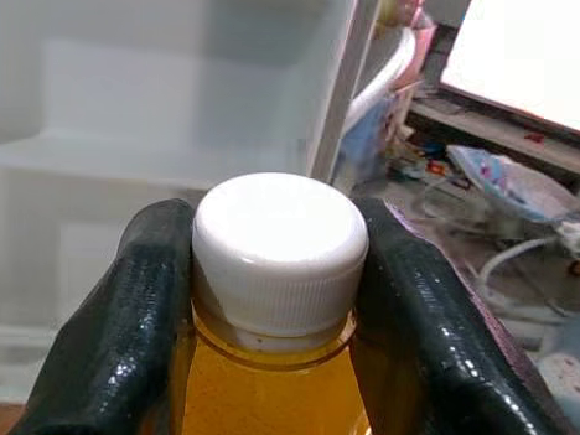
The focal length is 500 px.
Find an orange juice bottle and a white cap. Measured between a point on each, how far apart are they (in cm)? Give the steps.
Orange juice bottle: at (274, 421), depth ~ 8.8 cm
White cap: at (280, 241), depth ~ 7.5 cm
Gap in the image plane ~ 3.3 cm
Depth gap = 8.8 - 7.5 = 1.3 cm
Distance = sqrt(gap in the image plane**2 + depth gap**2) = sqrt(3.3**2 + 1.3**2) = 3.5 cm
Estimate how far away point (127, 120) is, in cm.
53.3
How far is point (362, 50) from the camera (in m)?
0.487
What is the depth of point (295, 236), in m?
0.077
